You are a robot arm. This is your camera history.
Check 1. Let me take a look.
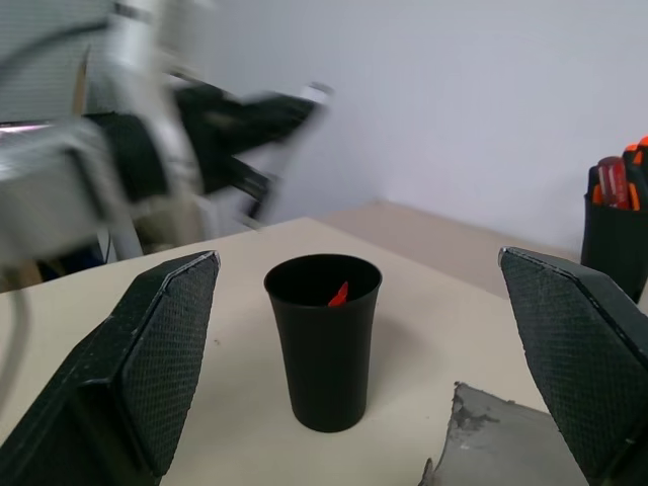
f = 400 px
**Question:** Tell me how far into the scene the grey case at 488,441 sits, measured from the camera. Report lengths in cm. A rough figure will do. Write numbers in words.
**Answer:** twenty-seven centimetres

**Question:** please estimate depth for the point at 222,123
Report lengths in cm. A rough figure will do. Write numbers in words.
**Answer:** twenty-two centimetres

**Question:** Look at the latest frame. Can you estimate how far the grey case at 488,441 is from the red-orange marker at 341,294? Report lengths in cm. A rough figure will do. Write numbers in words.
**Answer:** fourteen centimetres

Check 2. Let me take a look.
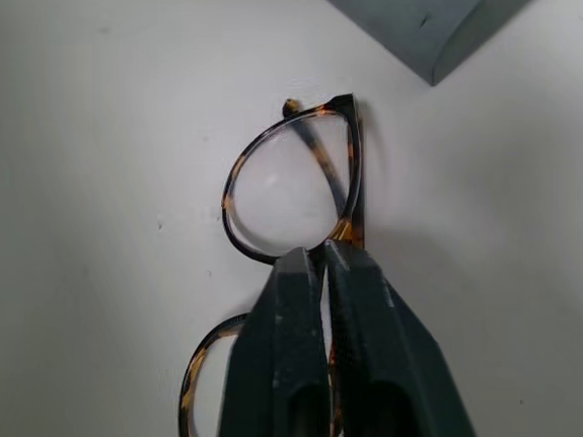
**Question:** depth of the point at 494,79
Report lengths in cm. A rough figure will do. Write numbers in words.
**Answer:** thirteen centimetres

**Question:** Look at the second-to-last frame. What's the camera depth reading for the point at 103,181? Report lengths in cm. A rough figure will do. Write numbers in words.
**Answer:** twenty centimetres

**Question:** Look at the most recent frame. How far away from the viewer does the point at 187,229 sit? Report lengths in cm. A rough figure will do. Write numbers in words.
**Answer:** thirteen centimetres

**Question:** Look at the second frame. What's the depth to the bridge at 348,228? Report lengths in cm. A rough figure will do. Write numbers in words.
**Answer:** twelve centimetres

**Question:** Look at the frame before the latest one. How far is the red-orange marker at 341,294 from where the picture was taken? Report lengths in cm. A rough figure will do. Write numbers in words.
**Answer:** twenty-eight centimetres

